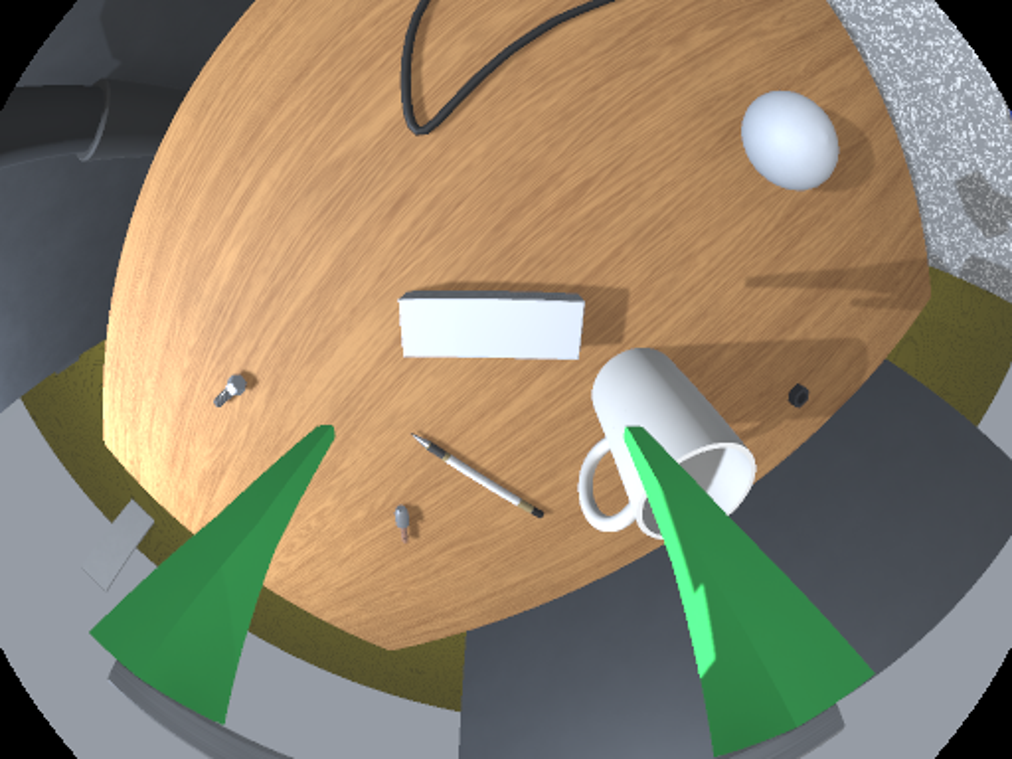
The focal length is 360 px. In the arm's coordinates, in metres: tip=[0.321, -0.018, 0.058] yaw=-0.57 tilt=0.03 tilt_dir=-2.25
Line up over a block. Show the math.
Block: at (491, 325)
Spot straight below the gripper: (488, 326)
Error right in the picture ≈ 0.002 m
Error up in the picture ≈ 0.001 m
Picture right, in the arm's axes = (cos(yaw), sin(yaw)) = (cos(-0.57), sin(-0.57)) = (0.842, -0.540)
Picture up, in the arm's axes = (-sin(yaw), cos(yaw)) = (0.540, 0.842)
Move = error right · picture right + error up · picture up = 0.002 · (0.842, -0.540) + 0.001 · (0.540, 0.842) = (0.002, 0.000) m
Goal = tip + move = (0.321, -0.018) + (0.002, 0.000) = (0.323, -0.018) m
Distance to move = √(0.002² + 0.000²) = 0.002 m
Lined up to begin with (within 0.02 m)? 0.002 < 0.02, so yes
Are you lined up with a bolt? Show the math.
Bolt: at (234, 388)
Spot straight below the gripper: (488, 326)
Error right in the picture ≈ -0.214 m
Error up in the picture ≈ -0.046 m
Picture right, in the arm's axes = (cos(yaw), sin(yaw)) = (cos(-0.57), sin(-0.57)) = (0.842, -0.540)
Picture up, in the arm's axes = (-sin(yaw), cos(yaw)) = (0.540, 0.842)
Move = error right · picture right + error up · picture up = -0.214 · (0.842, -0.540) + (-0.046) · (0.540, 0.842) = (-0.205, 0.077) m
Goal = tip + move = (0.321, -0.018) + (-0.205, 0.077) = (0.116, 0.059) m
Distance to move = √((-0.205)² + 0.077²) = 0.219 m
Lined up (within 0.02 m)? 0.219 ≥ 0.02, so no
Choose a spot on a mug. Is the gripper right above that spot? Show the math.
Mug: at (674, 423)
Spot straight below the gripper: (488, 326)
Error right in the picture ≈ 0.093 m
Error up in the picture ≈ -0.025 m
Picture right, in the arm's axes = (cos(yaw), sin(yaw)) = (cos(-0.57), sin(-0.57)) = (0.842, -0.540)
Picture up, in the arm's axes = (-sin(yaw), cos(yaw)) = (0.540, 0.842)
Move = error right · picture right + error up · picture up = 0.093 · (0.842, -0.540) + (-0.025) · (0.540, 0.842) = (0.065, -0.071) m
Goal = tip + move = (0.321, -0.018) + (0.065, -0.071) = (0.386, -0.089) m
Distance to move = √(0.065² + (-0.071)²) = 0.096 m
Lined up (within 0.02 m)? 0.096 ≥ 0.02, so no
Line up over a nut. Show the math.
Nut: at (801, 396)
Spot straight below the gripper: (488, 326)
Error right in the picture ≈ 0.287 m
Error up in the picture ≈ -0.062 m
Picture right, in the arm's axes = (cos(yaw), sin(yaw)) = (cos(-0.57), sin(-0.57)) = (0.842, -0.540)
Picture up, in the arm's axes = (-sin(yaw), cos(yaw)) = (0.540, 0.842)
Move = error right · picture right + error up · picture up = 0.287 · (0.842, -0.540) + (-0.062) · (0.540, 0.842) = (0.208, -0.207) m
Goal = tip + move = (0.321, -0.018) + (0.208, -0.207) = (0.529, -0.225) m
Distance to move = √(0.208² + (-0.207)²) = 0.293 m
Lined up to begin with (within 0.02 m)? 0.293 ≥ 0.02, so no
